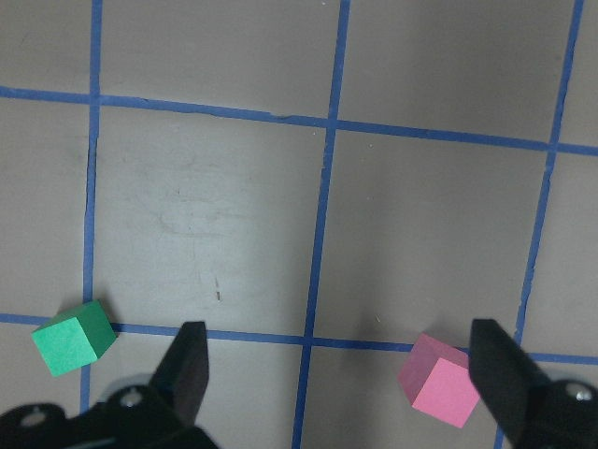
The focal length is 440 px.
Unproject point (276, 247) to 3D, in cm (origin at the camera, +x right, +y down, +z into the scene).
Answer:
(-3.3, 2.6, 46.7)

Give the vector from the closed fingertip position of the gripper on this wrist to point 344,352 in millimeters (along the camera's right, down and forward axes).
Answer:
(31, 105, 330)

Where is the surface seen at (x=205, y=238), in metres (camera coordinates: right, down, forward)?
(-0.107, 0.015, 0.461)

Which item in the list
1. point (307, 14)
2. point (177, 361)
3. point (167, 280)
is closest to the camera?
point (177, 361)

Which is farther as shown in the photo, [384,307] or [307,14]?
[384,307]

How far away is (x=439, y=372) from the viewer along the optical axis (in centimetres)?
43.2

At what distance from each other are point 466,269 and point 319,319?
172mm

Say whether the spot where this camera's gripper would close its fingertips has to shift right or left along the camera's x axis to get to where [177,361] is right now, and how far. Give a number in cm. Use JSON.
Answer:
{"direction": "left", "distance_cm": 4.6}

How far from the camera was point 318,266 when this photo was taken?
47.2 cm

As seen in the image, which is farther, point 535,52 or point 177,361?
point 535,52

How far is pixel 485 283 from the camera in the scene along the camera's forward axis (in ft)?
1.592

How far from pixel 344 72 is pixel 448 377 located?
0.323m

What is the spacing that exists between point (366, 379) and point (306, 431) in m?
0.093

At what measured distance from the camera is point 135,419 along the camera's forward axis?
9.1cm

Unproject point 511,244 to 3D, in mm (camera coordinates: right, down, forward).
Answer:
(225, 23, 480)

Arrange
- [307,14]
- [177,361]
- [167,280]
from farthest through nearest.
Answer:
[167,280]
[307,14]
[177,361]

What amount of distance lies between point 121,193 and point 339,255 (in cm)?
23.7

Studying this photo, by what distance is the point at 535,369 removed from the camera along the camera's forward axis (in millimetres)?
111

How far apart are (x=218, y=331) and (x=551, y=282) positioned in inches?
14.79

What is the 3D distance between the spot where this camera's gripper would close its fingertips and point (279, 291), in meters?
0.320

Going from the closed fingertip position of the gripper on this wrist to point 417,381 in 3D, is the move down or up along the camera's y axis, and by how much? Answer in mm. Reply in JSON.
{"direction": "down", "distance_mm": 125}

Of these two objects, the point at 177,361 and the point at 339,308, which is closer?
the point at 177,361

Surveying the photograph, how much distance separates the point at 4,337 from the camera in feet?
1.531

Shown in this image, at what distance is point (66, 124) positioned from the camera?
437mm

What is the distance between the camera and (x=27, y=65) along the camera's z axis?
426mm

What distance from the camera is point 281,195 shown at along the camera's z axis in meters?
0.458

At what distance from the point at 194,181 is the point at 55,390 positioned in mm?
280
